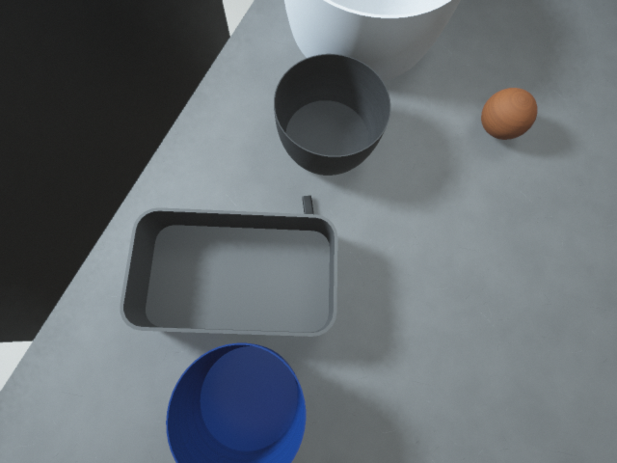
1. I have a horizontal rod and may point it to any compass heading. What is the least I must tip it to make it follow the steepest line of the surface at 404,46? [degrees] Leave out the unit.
87
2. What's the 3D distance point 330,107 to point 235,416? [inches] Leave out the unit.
16.3
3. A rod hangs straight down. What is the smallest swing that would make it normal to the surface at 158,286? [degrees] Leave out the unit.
0
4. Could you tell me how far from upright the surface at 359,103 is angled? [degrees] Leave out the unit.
16
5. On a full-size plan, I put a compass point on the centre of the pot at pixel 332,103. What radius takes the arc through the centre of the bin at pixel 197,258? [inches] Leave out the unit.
8.8
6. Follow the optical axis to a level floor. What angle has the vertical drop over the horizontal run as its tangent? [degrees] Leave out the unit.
75
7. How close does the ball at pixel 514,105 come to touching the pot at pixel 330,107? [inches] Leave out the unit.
5.7
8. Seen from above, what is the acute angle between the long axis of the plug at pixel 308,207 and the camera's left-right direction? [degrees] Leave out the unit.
83
